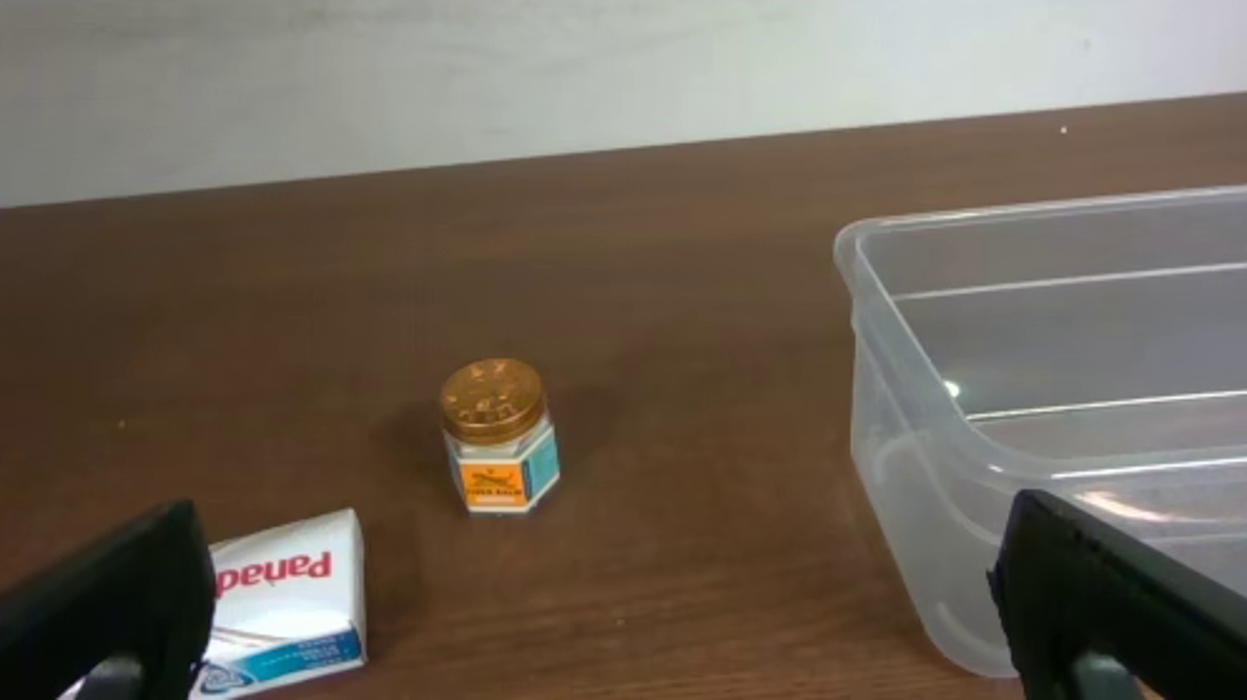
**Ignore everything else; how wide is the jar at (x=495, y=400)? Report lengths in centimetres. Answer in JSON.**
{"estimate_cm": 3.8}

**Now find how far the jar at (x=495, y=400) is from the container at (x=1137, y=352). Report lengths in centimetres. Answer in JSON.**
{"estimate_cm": 25.7}

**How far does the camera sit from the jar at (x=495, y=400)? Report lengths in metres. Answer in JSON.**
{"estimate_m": 0.298}

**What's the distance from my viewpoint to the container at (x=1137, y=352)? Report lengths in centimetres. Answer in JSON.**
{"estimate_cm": 32.7}

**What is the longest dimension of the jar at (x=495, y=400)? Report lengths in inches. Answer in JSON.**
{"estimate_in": 2.3}

